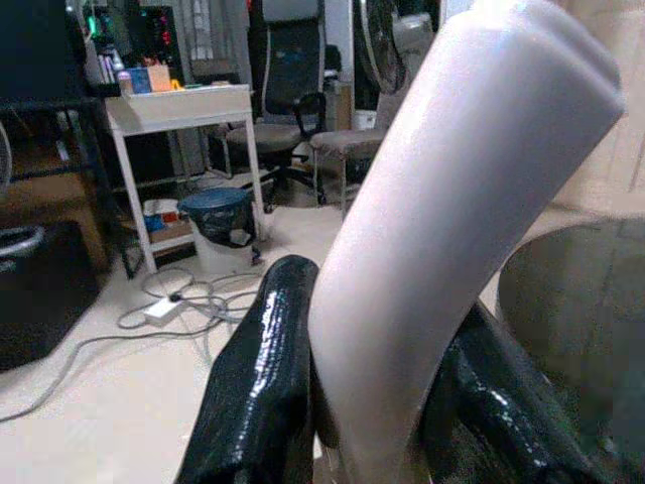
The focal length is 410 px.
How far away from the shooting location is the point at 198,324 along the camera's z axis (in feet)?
3.864

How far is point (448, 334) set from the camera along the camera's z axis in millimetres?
62

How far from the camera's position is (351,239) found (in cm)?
6.2

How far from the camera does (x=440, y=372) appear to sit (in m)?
0.061

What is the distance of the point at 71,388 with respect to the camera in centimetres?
98.2

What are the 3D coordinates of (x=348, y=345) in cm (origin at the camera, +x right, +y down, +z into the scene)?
(0.4, 1.6, 6.2)

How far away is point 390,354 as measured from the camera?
0.202ft

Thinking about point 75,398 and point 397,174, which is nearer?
point 397,174

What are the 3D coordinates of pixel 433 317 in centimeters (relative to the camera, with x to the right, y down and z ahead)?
(1.7, 1.2, 6.1)

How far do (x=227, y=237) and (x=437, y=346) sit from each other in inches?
51.91

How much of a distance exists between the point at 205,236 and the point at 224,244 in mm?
67

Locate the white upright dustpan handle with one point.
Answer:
(454, 222)

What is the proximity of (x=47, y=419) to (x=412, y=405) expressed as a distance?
3.673 ft

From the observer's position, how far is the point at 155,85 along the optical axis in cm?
136.6

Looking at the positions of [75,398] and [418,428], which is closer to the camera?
[418,428]

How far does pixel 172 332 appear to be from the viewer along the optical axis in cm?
115.1

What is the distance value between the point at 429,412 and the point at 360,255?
0.088 ft

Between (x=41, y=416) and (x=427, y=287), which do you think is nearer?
(x=427, y=287)
